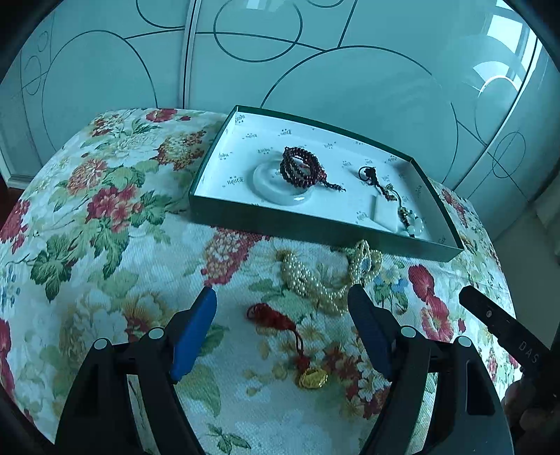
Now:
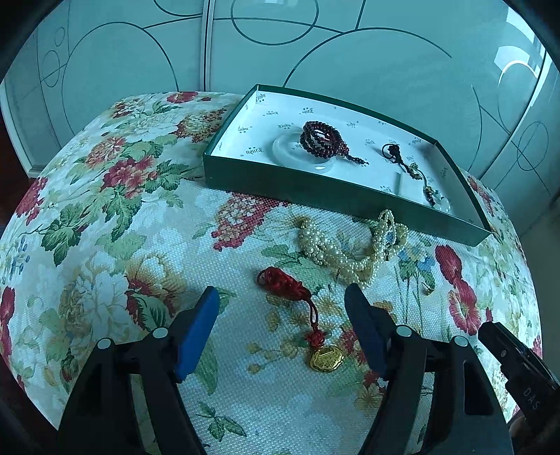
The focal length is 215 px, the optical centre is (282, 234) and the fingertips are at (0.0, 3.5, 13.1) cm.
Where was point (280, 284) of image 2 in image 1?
[267, 317]
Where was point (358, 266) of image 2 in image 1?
[337, 296]
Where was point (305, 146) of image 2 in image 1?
[285, 176]
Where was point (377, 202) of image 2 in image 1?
[353, 234]
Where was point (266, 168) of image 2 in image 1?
[250, 208]
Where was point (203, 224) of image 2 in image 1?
[192, 262]
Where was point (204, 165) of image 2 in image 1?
[189, 201]
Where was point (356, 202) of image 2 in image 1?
[333, 233]
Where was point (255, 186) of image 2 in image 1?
[239, 222]
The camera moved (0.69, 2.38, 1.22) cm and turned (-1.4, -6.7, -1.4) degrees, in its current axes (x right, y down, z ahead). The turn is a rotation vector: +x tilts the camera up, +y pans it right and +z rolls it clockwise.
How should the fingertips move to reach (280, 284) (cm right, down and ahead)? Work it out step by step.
Same point in image 1: (267, 317)
Lens distortion: too large to triangulate
Depth by eye ≈ 12.9 cm
Right of the camera = (x - centre x) × depth / focal length = (280 - 282) × 12.9 / 215 = -0.1 cm
Down from the camera = (y - centre y) × depth / focal length = (284 - 234) × 12.9 / 215 = 3.0 cm
Offset = (right, down, depth) - fingertips = (-0.1, 3.0, 12.9) - (0.0, 3.5, 13.1) = (-0.1, -0.5, -0.2) cm
Between the fingers? yes
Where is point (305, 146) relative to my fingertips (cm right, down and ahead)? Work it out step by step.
Same point in image 1: (285, 176)
Lens distortion: too large to triangulate
Depth by eye ≈ 20.6 cm
Right of the camera ≈ 2.4 cm
Down from the camera ≈ -9.0 cm
Offset = (right, down, depth) - fingertips = (2.4, -9.0, 20.6) - (0.0, 3.5, 13.1) = (2.4, -12.5, 7.5) cm
Between the fingers? no
